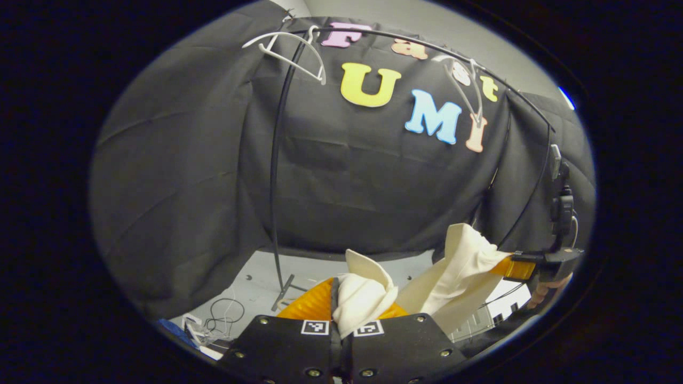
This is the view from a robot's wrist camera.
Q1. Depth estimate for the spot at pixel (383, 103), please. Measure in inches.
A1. It's roughly 31.9 inches from the lens.

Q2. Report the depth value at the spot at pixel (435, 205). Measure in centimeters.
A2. Around 111.2 centimeters.

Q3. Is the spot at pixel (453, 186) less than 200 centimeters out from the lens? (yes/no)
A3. yes

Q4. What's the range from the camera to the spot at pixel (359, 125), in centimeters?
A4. The camera is 86.2 centimeters from the spot at pixel (359, 125).

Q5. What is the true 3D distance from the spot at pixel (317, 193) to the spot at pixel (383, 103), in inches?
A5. Approximately 28.3 inches.

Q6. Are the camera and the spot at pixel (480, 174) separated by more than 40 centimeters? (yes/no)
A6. yes

